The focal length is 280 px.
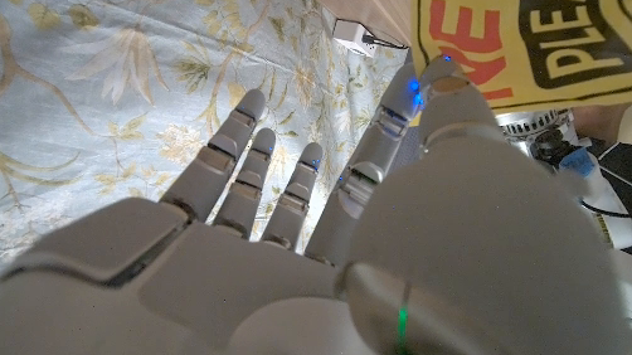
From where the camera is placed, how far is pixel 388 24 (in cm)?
68.5

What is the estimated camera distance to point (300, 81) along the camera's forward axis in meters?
0.639

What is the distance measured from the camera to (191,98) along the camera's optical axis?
1.468 ft

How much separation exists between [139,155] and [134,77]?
0.378 feet

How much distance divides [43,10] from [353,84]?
2.471 ft

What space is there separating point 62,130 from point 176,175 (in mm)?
185

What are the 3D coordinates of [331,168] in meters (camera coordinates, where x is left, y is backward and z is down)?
(-0.045, -0.888, -0.027)

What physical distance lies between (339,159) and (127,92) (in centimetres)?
67.8

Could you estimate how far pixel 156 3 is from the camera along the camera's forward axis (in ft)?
1.239

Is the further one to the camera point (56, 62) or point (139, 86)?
point (139, 86)

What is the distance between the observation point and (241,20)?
479 millimetres

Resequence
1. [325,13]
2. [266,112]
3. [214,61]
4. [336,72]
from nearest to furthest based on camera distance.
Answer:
[214,61], [266,112], [325,13], [336,72]

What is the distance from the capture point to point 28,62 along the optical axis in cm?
30.0

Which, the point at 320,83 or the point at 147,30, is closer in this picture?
the point at 147,30

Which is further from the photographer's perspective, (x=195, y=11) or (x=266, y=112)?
(x=266, y=112)

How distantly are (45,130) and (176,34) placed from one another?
0.694ft

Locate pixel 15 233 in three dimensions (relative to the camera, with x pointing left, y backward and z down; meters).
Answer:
(0.416, -0.351, 0.072)

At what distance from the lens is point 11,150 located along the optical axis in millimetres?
312

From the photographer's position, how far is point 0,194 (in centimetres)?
32.1

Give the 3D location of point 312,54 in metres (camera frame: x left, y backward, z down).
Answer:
(0.011, -0.683, -0.275)

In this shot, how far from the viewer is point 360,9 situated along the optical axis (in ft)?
2.092

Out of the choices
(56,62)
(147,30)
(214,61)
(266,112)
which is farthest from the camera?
(266,112)

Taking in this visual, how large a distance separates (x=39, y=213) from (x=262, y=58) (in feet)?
1.385
